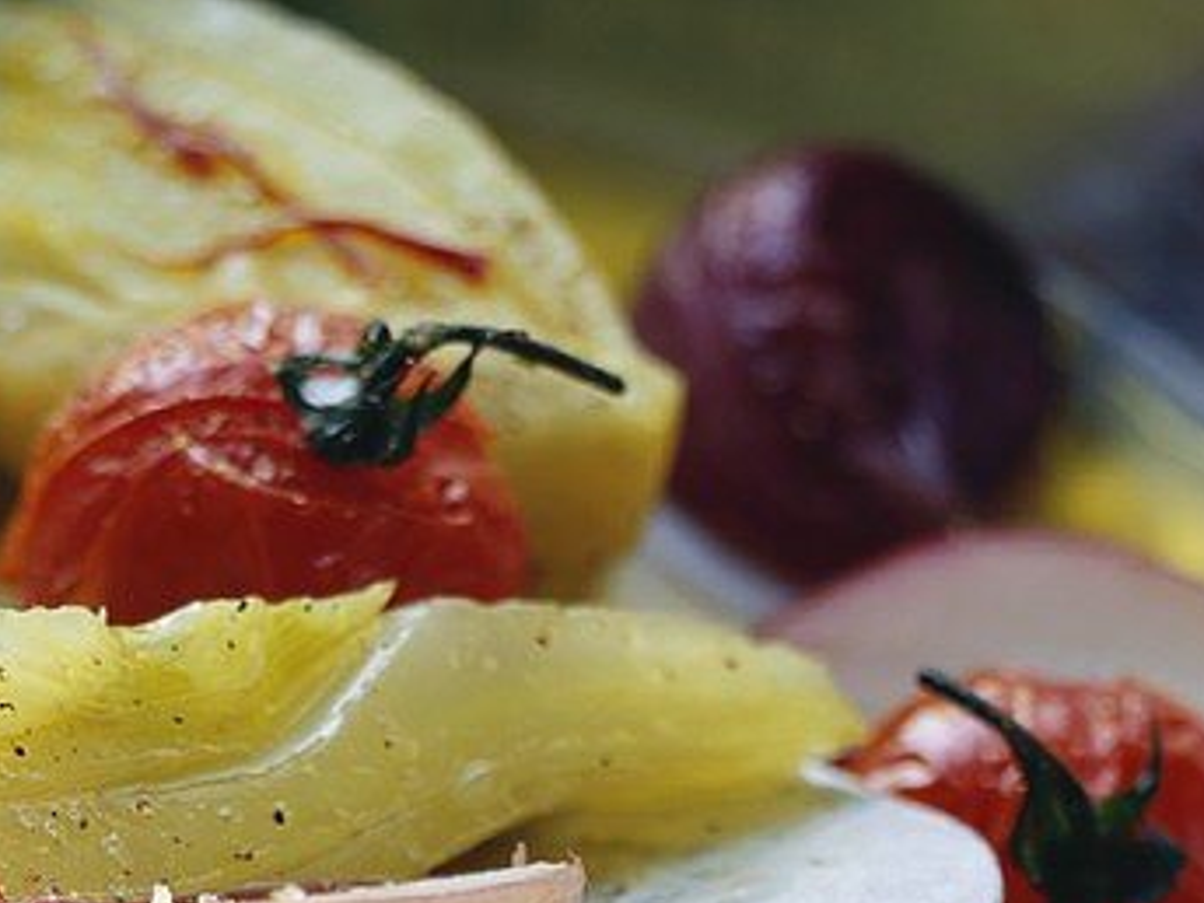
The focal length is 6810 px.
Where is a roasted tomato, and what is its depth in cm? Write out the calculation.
Location: (278, 470)
Edges: (15, 509), (607, 386)
Span in pixels = √((607 − 15)² + (509 − 386)²) = 605 px
Actual span ≈ 3.9 cm
Depth = focal length × actual span / span in pixels = 6810 × 3.9 / 605 = 43.9 cm
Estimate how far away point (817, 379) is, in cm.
49.8
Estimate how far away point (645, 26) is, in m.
0.549
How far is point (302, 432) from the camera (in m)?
0.433
